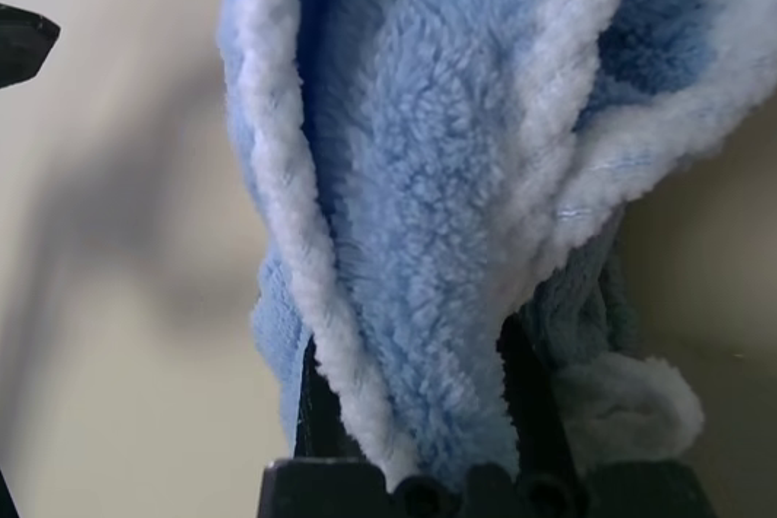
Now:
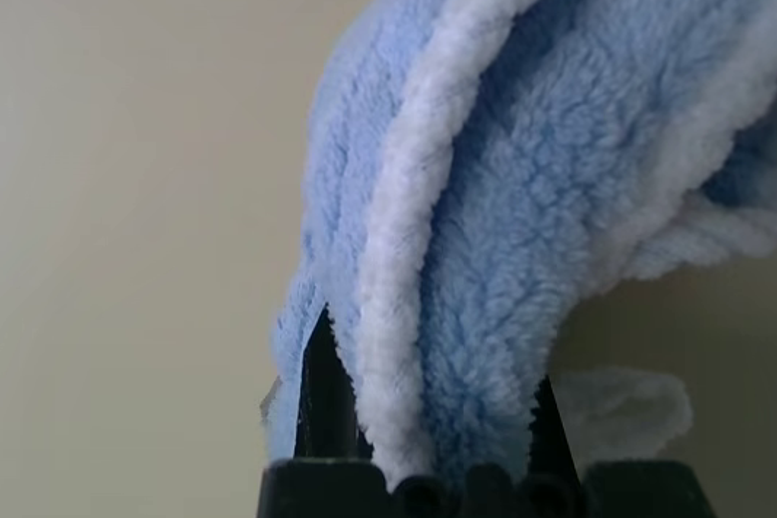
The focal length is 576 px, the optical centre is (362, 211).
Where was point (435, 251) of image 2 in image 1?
moved
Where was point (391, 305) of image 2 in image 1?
moved
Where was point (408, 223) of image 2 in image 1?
moved
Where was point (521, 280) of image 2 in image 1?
moved
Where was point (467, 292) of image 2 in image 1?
moved
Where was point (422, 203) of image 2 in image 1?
moved
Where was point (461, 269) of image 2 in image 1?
moved
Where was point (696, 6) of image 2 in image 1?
moved
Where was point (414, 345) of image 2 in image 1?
moved
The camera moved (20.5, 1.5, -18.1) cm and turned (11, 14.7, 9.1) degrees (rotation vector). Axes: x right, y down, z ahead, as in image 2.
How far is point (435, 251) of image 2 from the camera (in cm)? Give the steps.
Match in image 1: it moved, so can't triangulate
Depth ~ 8.7 cm
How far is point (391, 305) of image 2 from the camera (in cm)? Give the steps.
Match in image 1: it moved, so can't triangulate
Depth ~ 8.3 cm
